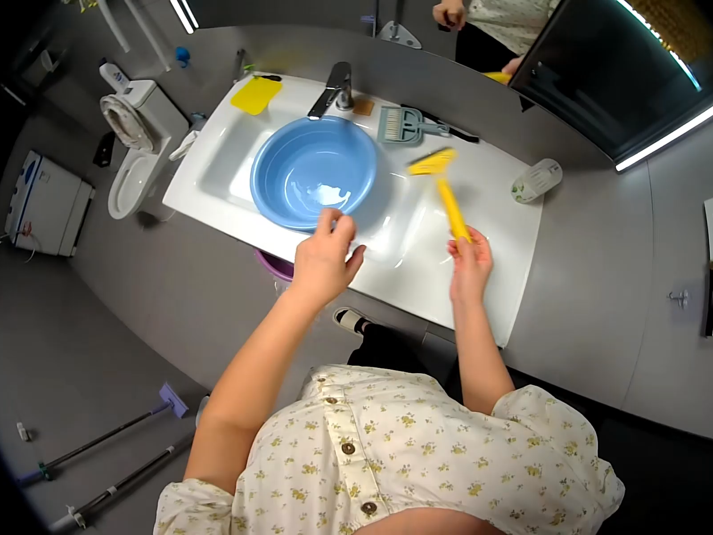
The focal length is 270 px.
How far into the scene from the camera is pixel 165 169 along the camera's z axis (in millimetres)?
1267

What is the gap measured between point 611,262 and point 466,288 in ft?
1.272

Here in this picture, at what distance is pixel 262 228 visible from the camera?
640mm

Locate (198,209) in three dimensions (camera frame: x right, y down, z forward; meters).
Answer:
(-0.423, -0.153, 0.631)

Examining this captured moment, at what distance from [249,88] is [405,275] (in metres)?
0.726

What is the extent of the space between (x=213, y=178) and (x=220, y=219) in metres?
0.196

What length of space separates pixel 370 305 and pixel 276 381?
100.6 centimetres

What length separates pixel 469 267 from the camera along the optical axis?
412mm

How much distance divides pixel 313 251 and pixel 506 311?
1.624 ft

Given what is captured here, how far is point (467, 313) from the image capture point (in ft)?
1.338

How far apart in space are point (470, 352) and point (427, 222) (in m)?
0.369

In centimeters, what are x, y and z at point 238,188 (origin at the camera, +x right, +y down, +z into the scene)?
(-37.6, -24.8, 78.7)

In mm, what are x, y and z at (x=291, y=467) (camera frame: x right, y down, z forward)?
(-60, 173, 187)

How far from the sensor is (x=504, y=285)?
601mm

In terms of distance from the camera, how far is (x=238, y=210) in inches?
25.49

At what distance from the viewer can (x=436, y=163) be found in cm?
45.7

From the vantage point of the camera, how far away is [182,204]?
627mm

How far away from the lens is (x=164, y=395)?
98.0cm
